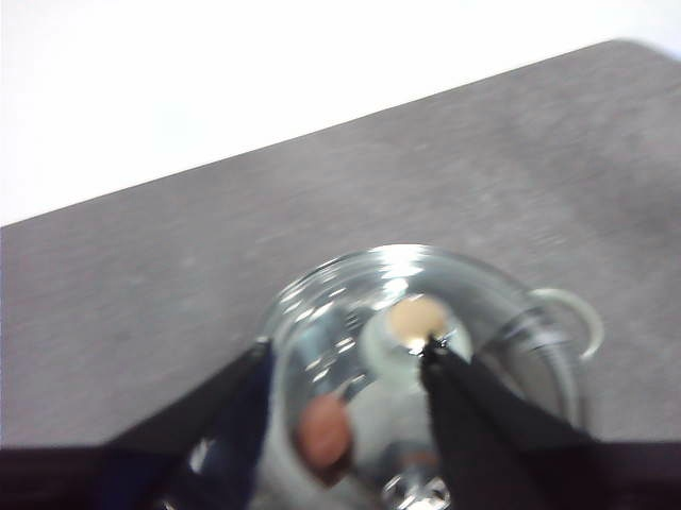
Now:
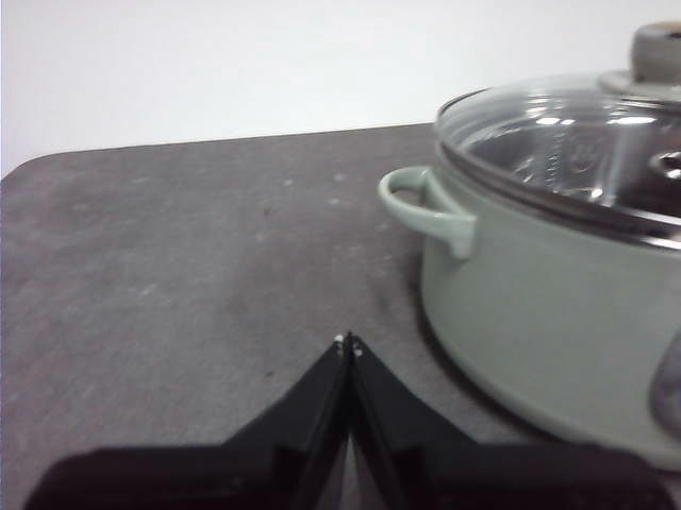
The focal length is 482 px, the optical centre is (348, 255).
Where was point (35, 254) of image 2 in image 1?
out of view
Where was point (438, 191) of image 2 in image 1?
hidden
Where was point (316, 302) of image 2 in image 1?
hidden
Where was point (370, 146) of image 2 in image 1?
[215, 201]
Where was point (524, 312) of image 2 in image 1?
out of view
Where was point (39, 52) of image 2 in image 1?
out of view
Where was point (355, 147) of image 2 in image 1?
[200, 205]
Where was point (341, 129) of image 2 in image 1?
[182, 170]
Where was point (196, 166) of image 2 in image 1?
[35, 267]
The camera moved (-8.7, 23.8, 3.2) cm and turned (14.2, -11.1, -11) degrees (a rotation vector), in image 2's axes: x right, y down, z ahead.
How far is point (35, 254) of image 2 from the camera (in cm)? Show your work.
Same point in image 1: out of view, so can't triangulate
Depth by eye ≈ 46.7 cm
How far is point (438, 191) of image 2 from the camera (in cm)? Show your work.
Same point in image 1: hidden, so can't triangulate
Depth by eye ≈ 26.7 cm
